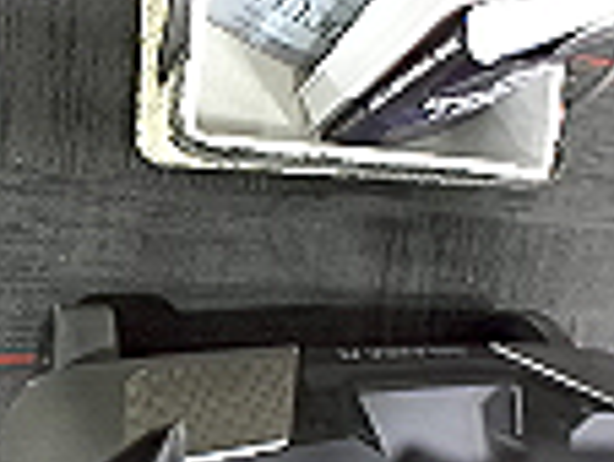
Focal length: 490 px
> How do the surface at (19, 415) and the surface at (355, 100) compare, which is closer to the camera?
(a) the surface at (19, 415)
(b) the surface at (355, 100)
a
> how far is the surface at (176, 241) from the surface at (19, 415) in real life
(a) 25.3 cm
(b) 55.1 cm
a
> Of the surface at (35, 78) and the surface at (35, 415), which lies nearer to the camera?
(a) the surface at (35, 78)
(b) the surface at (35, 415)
b
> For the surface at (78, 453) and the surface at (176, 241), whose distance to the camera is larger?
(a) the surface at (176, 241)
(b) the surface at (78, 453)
a
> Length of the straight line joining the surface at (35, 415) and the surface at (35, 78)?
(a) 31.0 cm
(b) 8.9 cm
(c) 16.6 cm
a
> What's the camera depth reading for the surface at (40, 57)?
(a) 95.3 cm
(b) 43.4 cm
b
